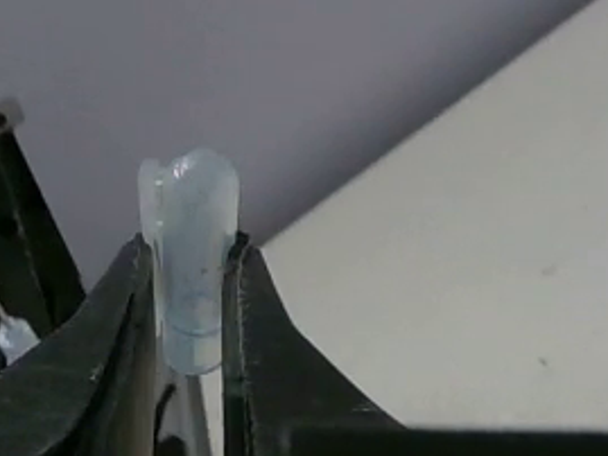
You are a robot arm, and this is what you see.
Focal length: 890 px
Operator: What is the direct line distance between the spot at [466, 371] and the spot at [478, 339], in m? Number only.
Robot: 0.025
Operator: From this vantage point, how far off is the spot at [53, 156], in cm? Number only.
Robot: 80.8
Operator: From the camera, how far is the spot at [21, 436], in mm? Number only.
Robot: 72
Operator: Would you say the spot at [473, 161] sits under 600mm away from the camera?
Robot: Nope
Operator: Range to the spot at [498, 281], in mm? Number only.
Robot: 671
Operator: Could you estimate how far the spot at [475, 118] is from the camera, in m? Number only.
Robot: 0.788
